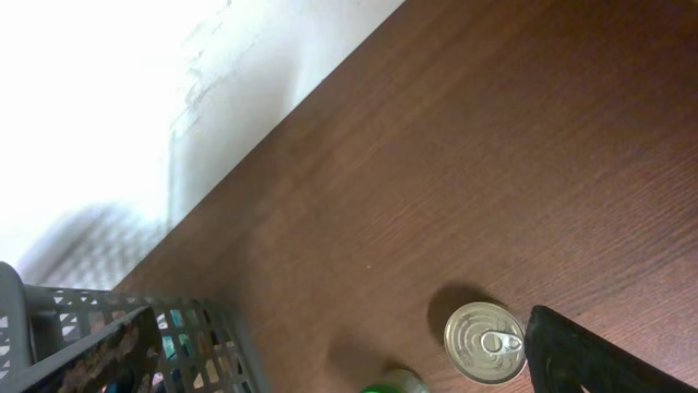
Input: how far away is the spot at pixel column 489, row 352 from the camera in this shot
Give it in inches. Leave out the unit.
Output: 13.1
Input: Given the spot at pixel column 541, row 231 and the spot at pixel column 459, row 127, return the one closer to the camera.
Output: spot at pixel column 541, row 231
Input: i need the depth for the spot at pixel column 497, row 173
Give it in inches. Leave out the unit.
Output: 15.1
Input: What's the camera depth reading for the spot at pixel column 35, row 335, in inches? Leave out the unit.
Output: 10.8
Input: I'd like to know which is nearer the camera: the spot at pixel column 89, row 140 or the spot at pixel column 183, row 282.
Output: spot at pixel column 89, row 140
